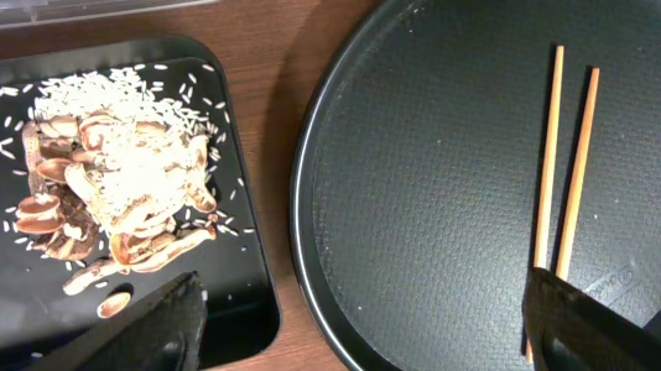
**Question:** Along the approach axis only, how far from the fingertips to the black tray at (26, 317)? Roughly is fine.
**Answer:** 10 cm

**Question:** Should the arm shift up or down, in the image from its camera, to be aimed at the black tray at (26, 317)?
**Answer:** down

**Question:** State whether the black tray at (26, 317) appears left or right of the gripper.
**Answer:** left

